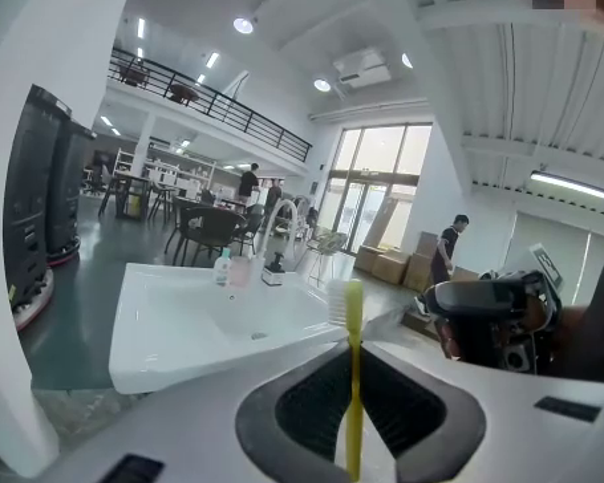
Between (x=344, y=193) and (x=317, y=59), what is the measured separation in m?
3.96

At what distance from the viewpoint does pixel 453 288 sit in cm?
13.0

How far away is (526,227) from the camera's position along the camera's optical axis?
2.42 meters

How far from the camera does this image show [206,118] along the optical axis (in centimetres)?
478.4

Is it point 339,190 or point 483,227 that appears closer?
point 483,227

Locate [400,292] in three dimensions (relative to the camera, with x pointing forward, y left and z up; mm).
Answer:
(3322, -1782, -969)

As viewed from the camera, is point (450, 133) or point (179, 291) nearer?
point (179, 291)

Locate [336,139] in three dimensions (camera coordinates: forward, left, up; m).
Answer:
(5.966, -0.999, 3.282)

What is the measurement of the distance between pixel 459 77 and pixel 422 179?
3150 millimetres

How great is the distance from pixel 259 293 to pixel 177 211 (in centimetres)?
166.8

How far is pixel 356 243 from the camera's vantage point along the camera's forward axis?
5.37 m

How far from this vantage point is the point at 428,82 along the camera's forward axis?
4.299 ft

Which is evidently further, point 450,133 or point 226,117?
point 226,117

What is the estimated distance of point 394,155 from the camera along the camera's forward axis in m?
4.75

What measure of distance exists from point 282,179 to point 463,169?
18.140 ft

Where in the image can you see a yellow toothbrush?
(355, 381)

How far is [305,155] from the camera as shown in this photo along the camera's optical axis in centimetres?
678.2

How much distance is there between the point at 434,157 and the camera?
383.3cm
